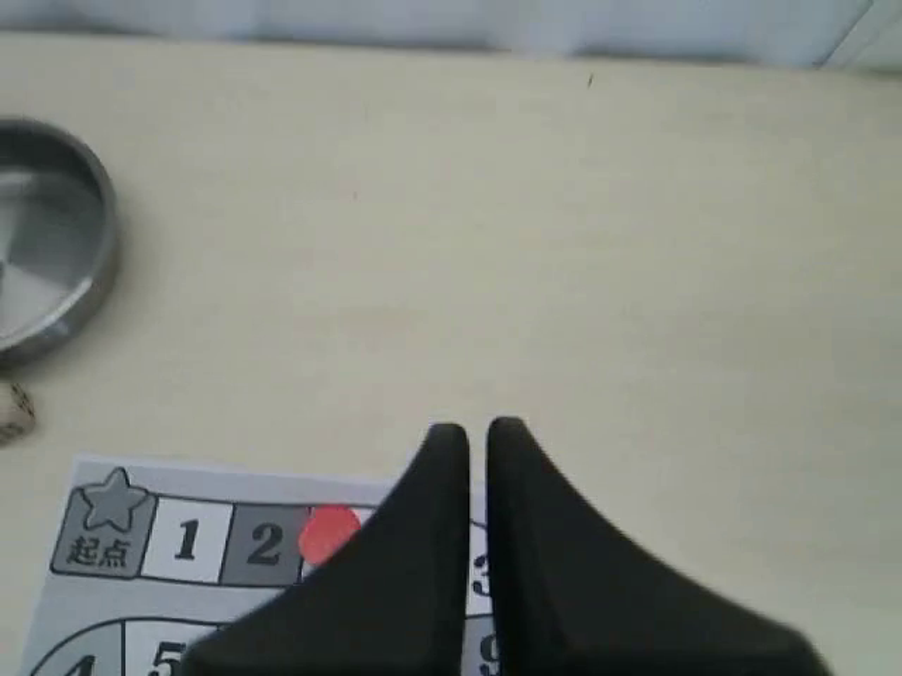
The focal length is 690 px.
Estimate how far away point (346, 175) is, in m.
0.54
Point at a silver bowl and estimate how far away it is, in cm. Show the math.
Position in the image: (58, 210)
Endpoints: (59, 130), (59, 344)
Size in the image = 344 - 130 = 214 px
Actual size ≈ 15.0 cm
Depth = focal length × actual size / size in the image = 690 × 15.0 / 214 = 48.4 cm
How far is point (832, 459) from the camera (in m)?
0.47
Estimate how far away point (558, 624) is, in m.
0.06
